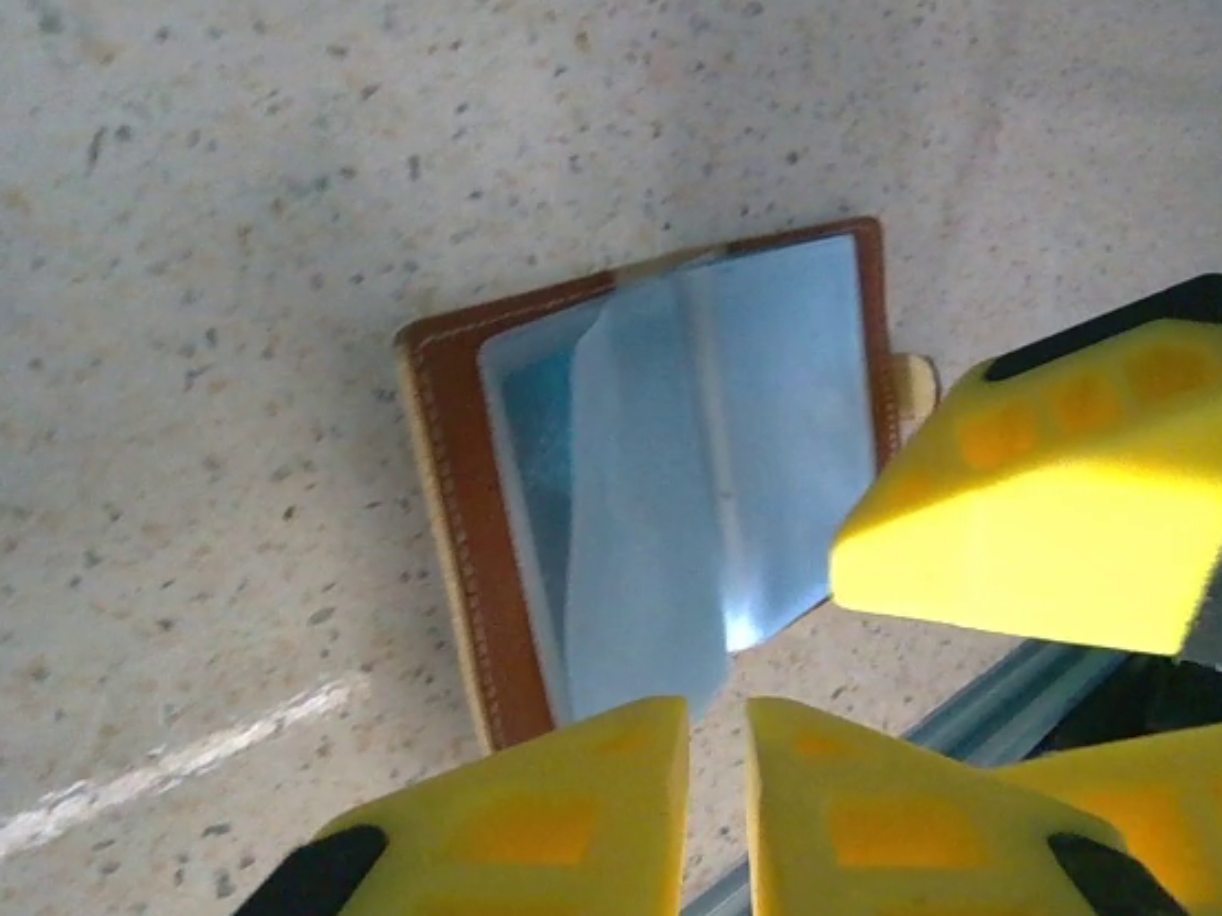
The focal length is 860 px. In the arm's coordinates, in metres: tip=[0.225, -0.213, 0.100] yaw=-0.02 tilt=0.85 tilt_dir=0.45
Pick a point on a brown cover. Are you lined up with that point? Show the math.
Brown cover: at (437, 346)
Spot straight below the gripper: (368, 565)
Gap right in the picture ≈ 0.011 m
Gap up in the picture ≈ 0.040 m
Picture right, in the arm's axes = (cos(yaw), sin(yaw)) = (cos(-0.02), sin(-0.02)) = (1.000, -0.020)
Picture up, in the arm's axes = (-sin(yaw), cos(yaw)) = (0.020, 1.000)
Move = gap right * picture right + gap up * picture up = 0.011 * (1.000, -0.020) + 0.040 * (0.020, 1.000) = (0.012, 0.040) m
New position = tip + move = (0.225, -0.213) + (0.012, 0.040) = (0.237, -0.173) m
Distance to move = sqrt(0.012^2 + 0.040^2) = 0.042 m
Lined up (within 0.02 m)? 0.042 >= 0.02, so no
